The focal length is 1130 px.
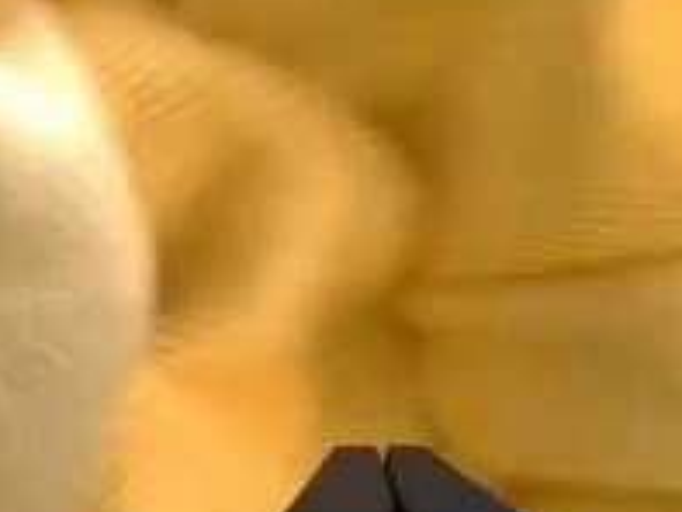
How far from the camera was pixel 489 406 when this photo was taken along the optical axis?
5.33 inches

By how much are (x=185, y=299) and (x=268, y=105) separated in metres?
0.02

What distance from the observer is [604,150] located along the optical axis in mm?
118

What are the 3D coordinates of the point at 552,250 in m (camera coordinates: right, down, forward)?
(0.023, 0.000, 0.125)

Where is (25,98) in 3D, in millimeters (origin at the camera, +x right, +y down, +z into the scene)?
(-31, -15, 109)

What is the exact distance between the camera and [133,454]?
12.0 centimetres

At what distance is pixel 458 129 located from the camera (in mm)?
128

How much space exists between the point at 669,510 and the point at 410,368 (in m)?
0.04

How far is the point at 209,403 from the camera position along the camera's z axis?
0.13 metres

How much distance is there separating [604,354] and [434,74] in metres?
0.04

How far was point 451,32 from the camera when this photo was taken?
12.4cm

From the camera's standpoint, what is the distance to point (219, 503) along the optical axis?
12.5cm

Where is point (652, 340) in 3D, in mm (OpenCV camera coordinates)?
(33, 9, 123)

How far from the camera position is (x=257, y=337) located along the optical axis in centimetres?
12.7

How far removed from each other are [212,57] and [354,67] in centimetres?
1.6

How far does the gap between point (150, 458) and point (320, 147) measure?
3.9 centimetres

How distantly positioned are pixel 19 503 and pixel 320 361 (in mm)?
40

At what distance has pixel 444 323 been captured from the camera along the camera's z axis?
13.6 cm
